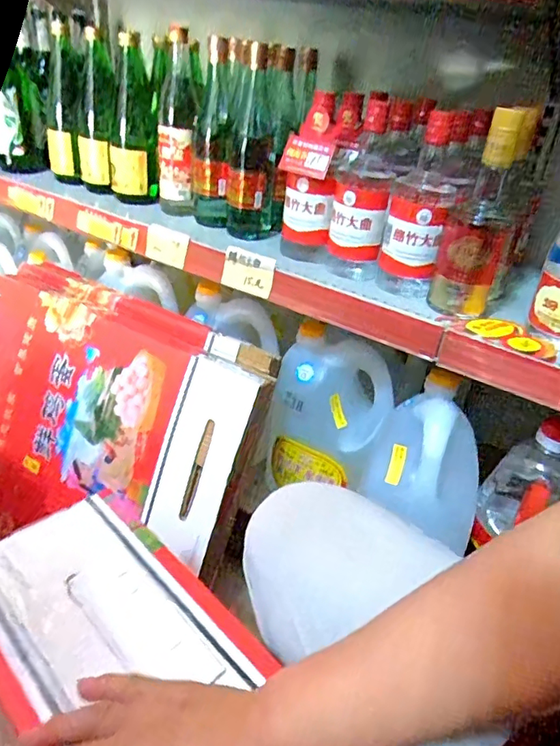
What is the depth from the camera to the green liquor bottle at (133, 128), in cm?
80.6
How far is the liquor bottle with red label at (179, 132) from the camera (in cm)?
78.2
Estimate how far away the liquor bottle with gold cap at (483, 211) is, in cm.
59.7
